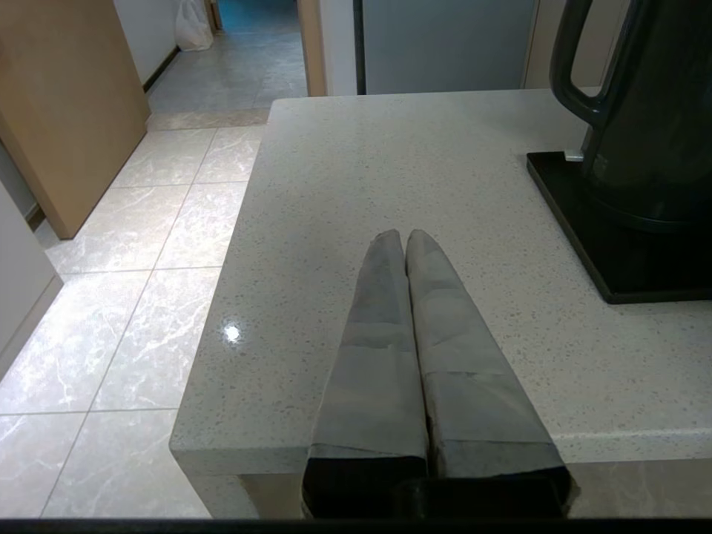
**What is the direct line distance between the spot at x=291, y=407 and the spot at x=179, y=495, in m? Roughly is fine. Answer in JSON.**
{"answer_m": 0.99}

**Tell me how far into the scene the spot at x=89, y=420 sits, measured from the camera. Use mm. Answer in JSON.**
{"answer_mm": 1320}

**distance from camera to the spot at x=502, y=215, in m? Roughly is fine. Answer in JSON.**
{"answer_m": 0.53}

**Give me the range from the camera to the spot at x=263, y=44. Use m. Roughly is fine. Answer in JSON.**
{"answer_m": 3.83}

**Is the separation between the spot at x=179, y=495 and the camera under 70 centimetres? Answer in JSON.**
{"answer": false}

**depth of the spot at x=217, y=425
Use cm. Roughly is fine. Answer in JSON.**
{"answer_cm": 36}

